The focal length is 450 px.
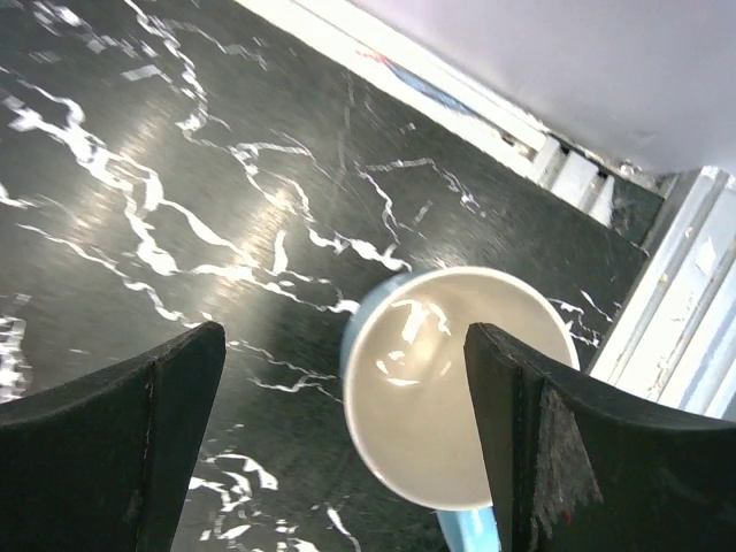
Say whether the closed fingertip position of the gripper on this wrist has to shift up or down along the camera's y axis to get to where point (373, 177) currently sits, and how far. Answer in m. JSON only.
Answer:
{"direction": "up", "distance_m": 0.073}

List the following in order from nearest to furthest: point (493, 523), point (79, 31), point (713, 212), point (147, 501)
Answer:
point (147, 501)
point (493, 523)
point (79, 31)
point (713, 212)

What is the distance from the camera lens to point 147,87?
0.236m

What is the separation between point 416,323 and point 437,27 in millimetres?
170

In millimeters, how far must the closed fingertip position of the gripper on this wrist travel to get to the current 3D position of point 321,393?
112

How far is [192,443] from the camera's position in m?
0.119

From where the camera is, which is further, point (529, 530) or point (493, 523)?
point (493, 523)

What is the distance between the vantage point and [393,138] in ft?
0.820

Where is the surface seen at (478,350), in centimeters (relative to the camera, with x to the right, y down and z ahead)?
(3.2, 2.0, 13.3)

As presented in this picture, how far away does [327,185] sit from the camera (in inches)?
9.72

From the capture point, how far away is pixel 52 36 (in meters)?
0.230

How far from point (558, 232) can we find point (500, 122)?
78 millimetres

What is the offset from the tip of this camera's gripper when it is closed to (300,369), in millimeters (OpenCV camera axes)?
(-29, 32, 99)

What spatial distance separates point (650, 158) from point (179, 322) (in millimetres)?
301

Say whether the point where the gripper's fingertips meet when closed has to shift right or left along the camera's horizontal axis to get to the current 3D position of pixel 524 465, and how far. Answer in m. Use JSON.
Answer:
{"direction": "right", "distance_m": 0.042}

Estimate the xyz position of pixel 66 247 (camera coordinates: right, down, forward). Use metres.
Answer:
(-0.158, -0.017, 0.234)

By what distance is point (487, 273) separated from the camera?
5.91 inches

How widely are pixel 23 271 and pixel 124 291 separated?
0.052m

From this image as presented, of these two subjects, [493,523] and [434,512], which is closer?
[493,523]

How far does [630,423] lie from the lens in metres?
0.062

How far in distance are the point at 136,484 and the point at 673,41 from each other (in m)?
0.247

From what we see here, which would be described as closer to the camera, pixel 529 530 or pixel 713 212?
pixel 529 530

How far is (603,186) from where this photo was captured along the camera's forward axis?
0.931 feet

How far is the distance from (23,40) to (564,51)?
0.275m

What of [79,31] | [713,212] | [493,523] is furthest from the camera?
[713,212]

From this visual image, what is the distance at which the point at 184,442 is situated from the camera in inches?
4.47

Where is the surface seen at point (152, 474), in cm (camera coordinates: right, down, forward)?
(-4.6, 4.2, 9.6)
